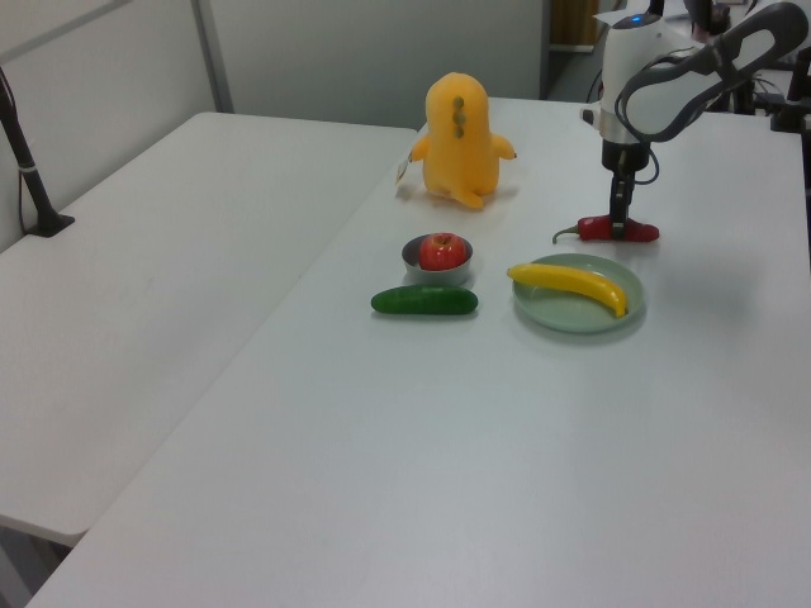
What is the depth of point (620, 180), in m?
1.24
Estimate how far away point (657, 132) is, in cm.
105.6
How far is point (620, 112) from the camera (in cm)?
117.2
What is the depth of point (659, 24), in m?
1.10
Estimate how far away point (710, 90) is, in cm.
99.4
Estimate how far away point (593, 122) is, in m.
1.24
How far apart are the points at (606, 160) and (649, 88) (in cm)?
21.7
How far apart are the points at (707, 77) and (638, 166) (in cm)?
25.2
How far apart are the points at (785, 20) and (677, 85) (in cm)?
14.4
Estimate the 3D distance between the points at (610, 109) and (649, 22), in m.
0.14
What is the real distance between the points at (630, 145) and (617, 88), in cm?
11.0
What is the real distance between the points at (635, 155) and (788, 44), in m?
0.32
